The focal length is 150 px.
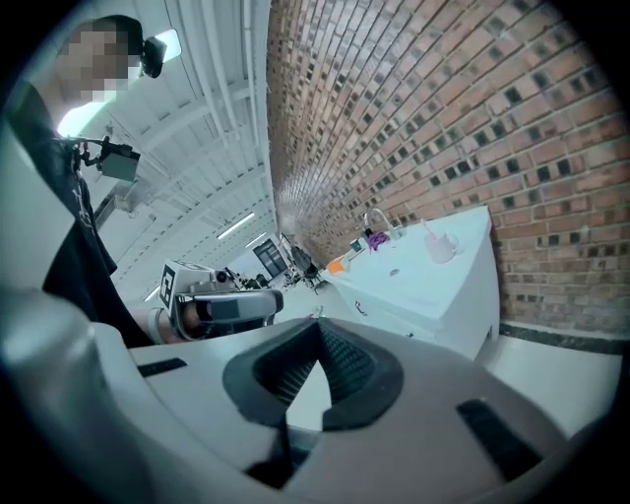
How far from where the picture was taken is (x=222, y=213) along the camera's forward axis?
3.53 m

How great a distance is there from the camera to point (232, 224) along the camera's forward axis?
362.2 cm

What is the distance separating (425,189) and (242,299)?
79.8 centimetres

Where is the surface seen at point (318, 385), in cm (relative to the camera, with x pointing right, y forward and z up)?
(0.7, 106.3, -125.3)

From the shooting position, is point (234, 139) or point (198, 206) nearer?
point (234, 139)

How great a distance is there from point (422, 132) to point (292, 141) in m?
1.19

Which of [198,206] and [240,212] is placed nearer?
[198,206]

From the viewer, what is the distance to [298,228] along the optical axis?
10.954ft

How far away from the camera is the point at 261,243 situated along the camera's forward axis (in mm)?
4934

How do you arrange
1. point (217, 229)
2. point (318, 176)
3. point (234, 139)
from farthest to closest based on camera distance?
point (217, 229) > point (234, 139) > point (318, 176)

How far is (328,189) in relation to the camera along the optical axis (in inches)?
51.38

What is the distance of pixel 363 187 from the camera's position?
0.93 metres

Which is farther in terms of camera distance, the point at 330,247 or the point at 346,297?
the point at 330,247

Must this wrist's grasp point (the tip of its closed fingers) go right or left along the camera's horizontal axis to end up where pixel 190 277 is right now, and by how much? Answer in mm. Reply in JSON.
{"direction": "left", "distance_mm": 169}

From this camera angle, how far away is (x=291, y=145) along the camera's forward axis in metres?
1.30

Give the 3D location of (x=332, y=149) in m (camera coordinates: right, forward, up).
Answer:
(0.101, 0.922, 0.688)

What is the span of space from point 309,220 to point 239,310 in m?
2.25

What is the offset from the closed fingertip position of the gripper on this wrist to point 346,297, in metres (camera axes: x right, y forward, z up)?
(0.229, 0.976, -0.327)

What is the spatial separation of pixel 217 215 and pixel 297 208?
2.48 metres

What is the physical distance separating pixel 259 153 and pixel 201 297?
3.09 m

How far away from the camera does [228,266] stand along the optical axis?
16.082 feet

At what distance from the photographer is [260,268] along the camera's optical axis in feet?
16.15

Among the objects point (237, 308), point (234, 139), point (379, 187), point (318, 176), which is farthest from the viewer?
point (234, 139)

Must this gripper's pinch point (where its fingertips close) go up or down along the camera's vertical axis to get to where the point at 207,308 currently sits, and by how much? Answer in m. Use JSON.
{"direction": "down", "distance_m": 0.019}

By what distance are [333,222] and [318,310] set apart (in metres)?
1.52

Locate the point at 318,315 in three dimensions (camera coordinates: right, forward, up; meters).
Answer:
(0.012, 2.240, -1.081)

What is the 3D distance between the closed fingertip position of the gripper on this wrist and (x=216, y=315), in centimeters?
11.8
